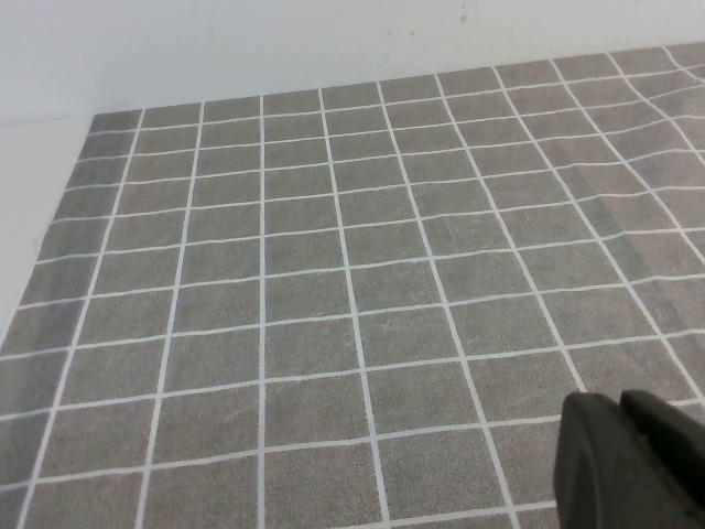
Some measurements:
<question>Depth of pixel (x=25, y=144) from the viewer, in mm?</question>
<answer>555 millimeters</answer>
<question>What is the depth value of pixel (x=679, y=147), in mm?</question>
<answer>482 millimeters</answer>
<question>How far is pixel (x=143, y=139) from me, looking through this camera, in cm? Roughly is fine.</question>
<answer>55 centimeters</answer>
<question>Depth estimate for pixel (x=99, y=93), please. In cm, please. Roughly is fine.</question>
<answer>59 centimeters</answer>
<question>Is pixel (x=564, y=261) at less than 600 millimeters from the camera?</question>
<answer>yep</answer>
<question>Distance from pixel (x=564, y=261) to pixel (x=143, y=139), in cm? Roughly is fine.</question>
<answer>35 centimeters</answer>
